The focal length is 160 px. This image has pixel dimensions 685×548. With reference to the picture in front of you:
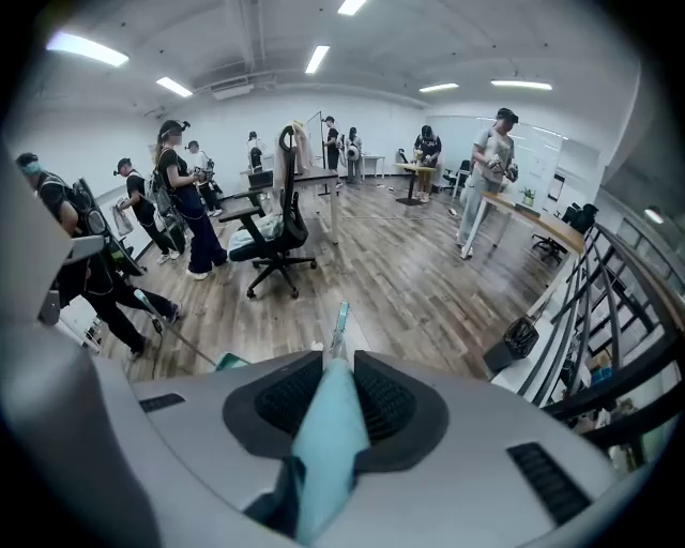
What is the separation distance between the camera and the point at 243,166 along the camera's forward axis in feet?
11.691

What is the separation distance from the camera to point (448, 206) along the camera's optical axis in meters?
2.940

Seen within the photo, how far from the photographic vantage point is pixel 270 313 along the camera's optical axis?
114.9cm

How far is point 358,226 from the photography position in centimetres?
216.0

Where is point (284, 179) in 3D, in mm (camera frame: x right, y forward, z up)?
(-358, 912, 596)

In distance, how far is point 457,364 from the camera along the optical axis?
0.795 m

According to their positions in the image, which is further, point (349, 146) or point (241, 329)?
point (349, 146)

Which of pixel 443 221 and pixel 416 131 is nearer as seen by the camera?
pixel 443 221

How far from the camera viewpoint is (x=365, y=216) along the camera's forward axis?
7.945 ft

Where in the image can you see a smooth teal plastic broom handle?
[326, 428]

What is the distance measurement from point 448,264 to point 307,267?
4.760 ft

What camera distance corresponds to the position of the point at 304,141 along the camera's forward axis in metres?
0.824

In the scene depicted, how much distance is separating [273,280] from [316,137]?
3525mm

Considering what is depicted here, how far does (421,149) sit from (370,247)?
231.3cm

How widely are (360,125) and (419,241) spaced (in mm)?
4436

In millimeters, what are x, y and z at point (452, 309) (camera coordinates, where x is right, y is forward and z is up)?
(872, 1098, -289)

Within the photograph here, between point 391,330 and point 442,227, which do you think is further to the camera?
point 442,227

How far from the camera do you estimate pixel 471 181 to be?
131.5cm
